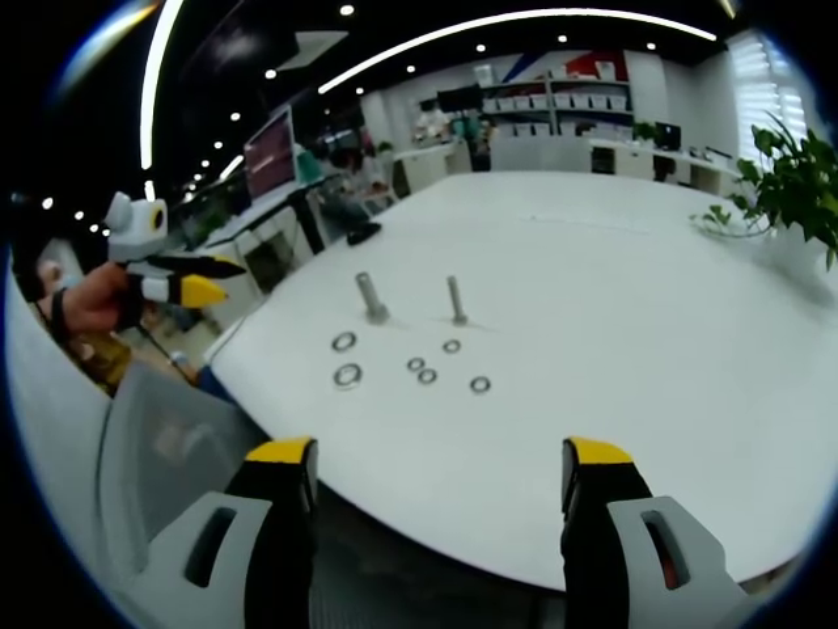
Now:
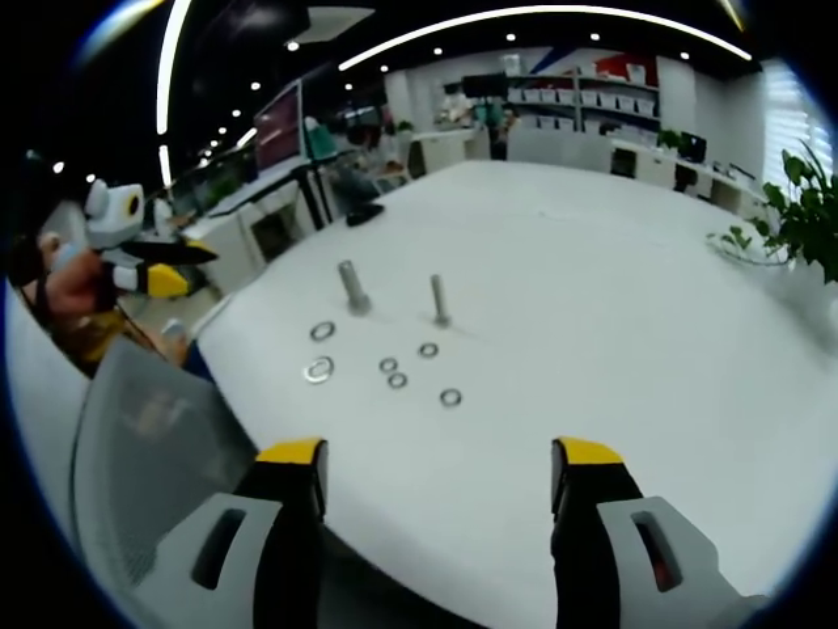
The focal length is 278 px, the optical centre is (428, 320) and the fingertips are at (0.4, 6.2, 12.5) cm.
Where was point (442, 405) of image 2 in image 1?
[472, 392]
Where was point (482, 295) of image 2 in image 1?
[492, 294]
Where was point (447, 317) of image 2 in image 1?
[464, 316]
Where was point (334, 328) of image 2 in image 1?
[355, 337]
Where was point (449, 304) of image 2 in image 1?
[464, 305]
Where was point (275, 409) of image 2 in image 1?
[307, 419]
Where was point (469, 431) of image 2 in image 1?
[500, 418]
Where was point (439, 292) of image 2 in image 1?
[455, 293]
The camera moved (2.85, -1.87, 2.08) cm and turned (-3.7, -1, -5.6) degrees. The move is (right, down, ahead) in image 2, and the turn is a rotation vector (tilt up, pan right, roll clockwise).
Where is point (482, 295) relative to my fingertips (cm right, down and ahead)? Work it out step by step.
Match in image 1: (492, 294)
Lens distortion: small
With the camera's turn undone = (492, 294) rotated by (3.7, 1, 5.6) degrees = (501, 282)
Shift in x = 501 - 482 = 19 px
Pixels from centre = 501 - 428 = 73 px
Depth = (focal length * move right - pixels from centre * move ahead) / shift = (278 * 2.85 - 73 * 2.08) / 19 = (792.3 - 151.84) / 19 = 640.46 / 19 = 33.7 cm
Right of the camera = (x - centre x) * depth / focal length = (482 - 428) * 33.7 / 278 = 6.5 cm
Down from the camera = (y - centre y) * depth / focal length = (295 - 320) * 33.7 / 278 = -3.0 cm
From the fingertips = (right, down, depth) - fingertips = (6.5, -3.0, 33.7) - (0.4, 6.2, 12.5) = (6.1, -9.2, 21.2) cm
Between the fingers? no
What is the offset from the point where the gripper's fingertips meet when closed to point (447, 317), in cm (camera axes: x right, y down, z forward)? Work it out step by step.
Match in image 1: (464, 316)
Lens distortion: small
With the camera's turn undone = (464, 316) rotated by (3.7, 1, 5.6) degrees = (470, 302)
Shift in x = 470 - 447 = 23 px
Pixels from centre = 470 - 428 = 42 px
Depth = (focal length * move right - pixels from centre * move ahead) / shift = (278 * 2.85 - 42 * 2.08) / 23 = (792.3 - 87.36) / 23 = 704.94 / 23 = 30.6 cm
Right of the camera = (x - centre x) * depth / focal length = (447 - 428) * 30.6 / 278 = 2.1 cm
Down from the camera = (y - centre y) * depth / focal length = (317 - 320) * 30.6 / 278 = -0.3 cm
From the fingertips = (right, down, depth) - fingertips = (2.1, -0.3, 30.6) - (0.4, 6.2, 12.5) = (1.7, -6.5, 18.1) cm
Between the fingers? no
